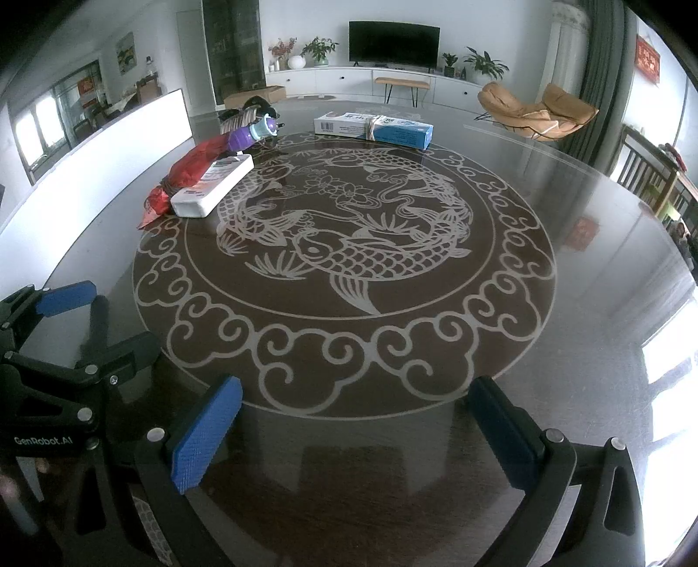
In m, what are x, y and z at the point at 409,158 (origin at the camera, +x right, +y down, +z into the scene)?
(0.059, -0.146, 0.247)

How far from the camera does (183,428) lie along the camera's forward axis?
65 mm

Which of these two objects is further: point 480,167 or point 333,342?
point 480,167

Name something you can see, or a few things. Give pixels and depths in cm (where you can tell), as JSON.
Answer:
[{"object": "big round bench", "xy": [589, 305]}, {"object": "long box", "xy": [373, 129], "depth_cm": 26.0}]

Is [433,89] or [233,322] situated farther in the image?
[433,89]

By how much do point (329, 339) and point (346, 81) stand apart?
2897 millimetres

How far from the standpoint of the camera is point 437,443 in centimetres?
9.7

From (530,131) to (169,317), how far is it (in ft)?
6.356

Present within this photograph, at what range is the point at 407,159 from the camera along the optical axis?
244 mm

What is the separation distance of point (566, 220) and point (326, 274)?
0.247 metres

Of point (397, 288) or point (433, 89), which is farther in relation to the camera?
point (433, 89)

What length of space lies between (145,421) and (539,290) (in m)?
0.244

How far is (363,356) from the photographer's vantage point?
0.400 feet

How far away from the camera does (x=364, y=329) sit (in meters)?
0.130

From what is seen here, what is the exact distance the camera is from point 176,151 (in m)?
0.317

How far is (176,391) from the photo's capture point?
107 mm

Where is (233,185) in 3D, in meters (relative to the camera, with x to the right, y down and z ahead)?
(-0.108, -0.103, 0.209)

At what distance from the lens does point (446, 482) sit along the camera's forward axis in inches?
3.41
